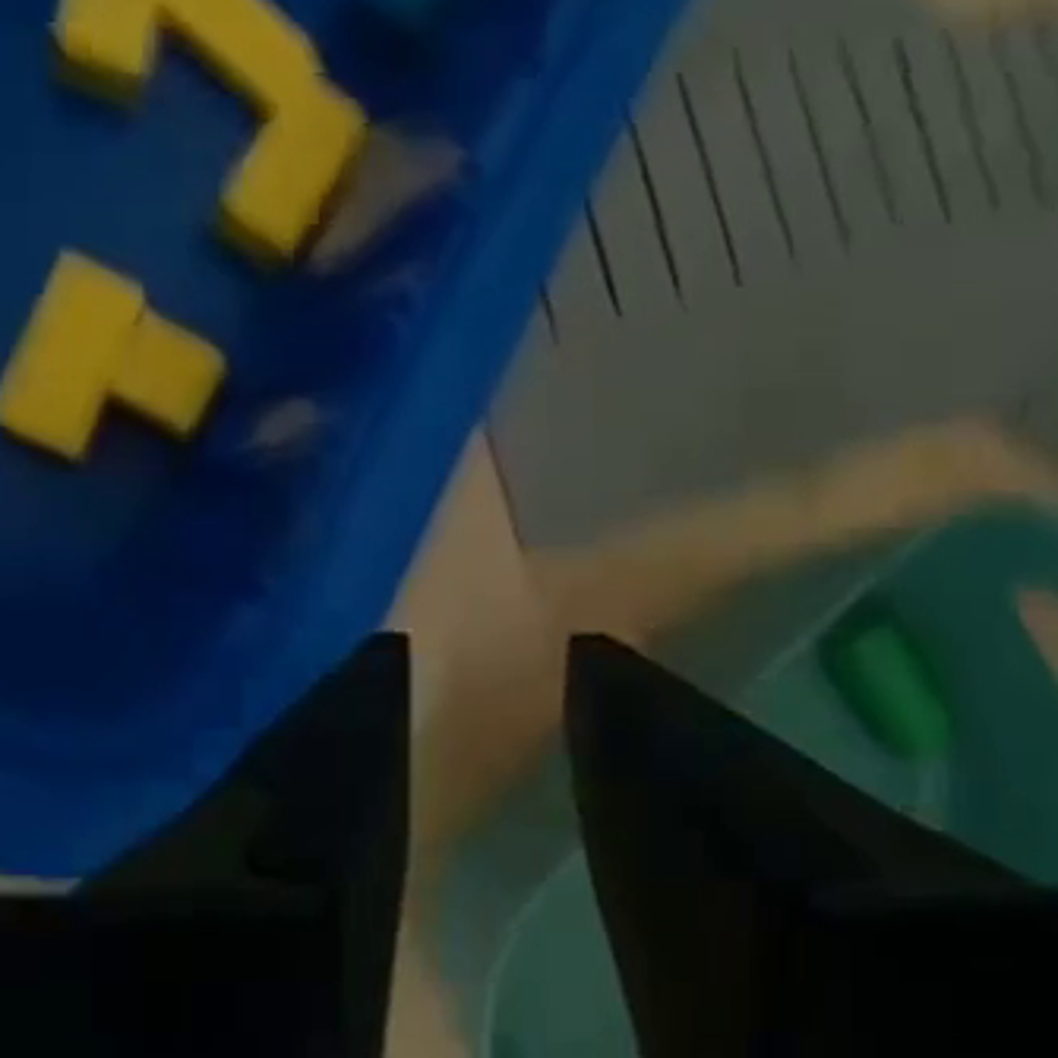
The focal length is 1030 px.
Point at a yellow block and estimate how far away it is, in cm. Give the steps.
Position in the image: (292, 162)
Endpoints: (243, 250), (336, 92)
Size in the image = √((336 - 243)² + (250 - 92)²) = 183 px
Real size ≈ 6.8 cm
Depth = focal length × real size / size in the image = 1030 × 6.8 / 183 = 38.3 cm
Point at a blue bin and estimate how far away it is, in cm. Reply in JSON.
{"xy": [61, 705], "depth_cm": 18.0}
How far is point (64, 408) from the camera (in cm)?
32.9
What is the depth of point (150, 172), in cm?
37.1
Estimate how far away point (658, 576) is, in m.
0.432
